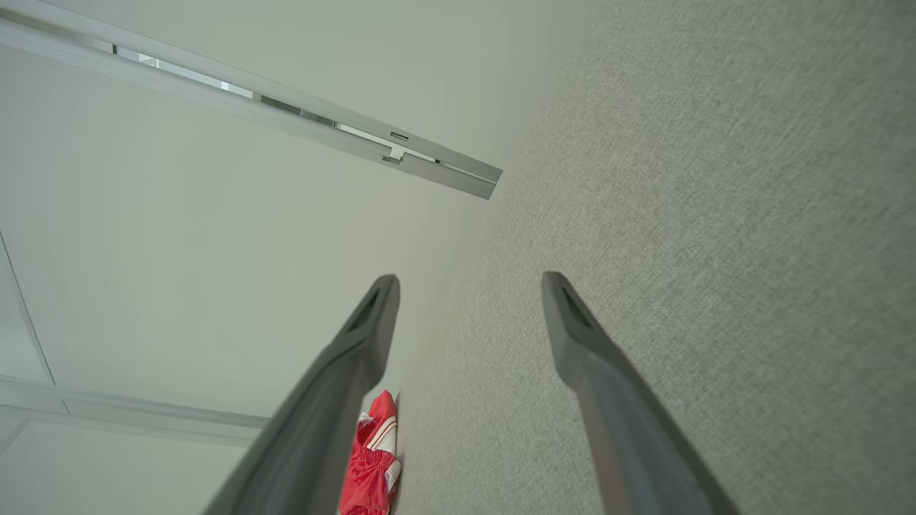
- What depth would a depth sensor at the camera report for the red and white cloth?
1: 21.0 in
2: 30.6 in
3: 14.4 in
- 1
